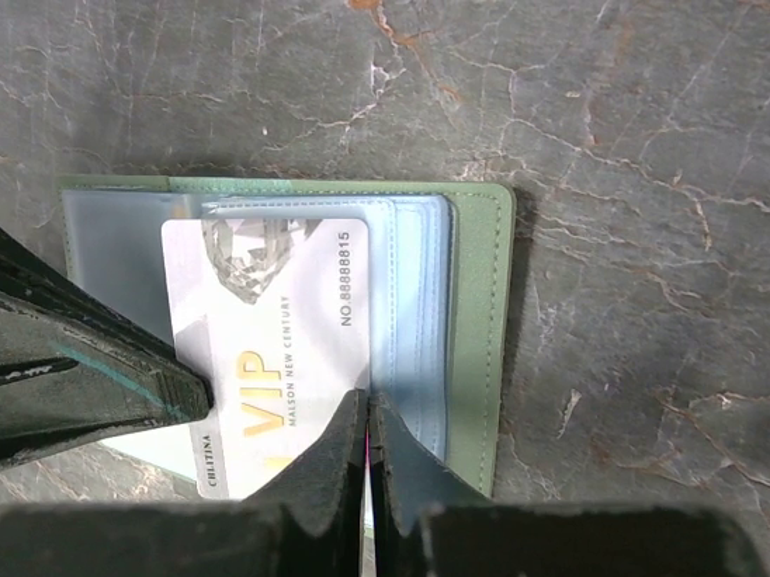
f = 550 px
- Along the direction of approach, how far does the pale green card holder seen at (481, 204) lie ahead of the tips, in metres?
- 0.029m.
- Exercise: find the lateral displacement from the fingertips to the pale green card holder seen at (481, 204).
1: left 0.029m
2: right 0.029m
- 2
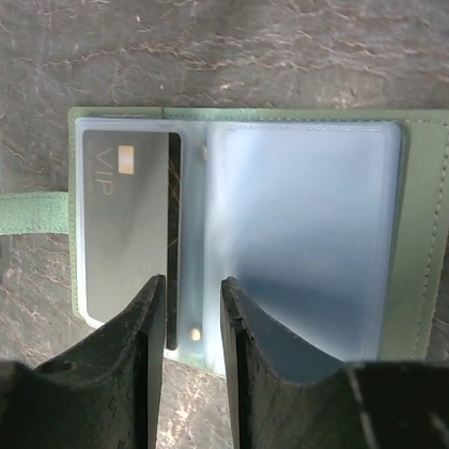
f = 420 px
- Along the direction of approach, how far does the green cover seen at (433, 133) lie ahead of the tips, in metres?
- 0.011m.
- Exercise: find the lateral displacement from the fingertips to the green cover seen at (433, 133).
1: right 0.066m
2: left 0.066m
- 1
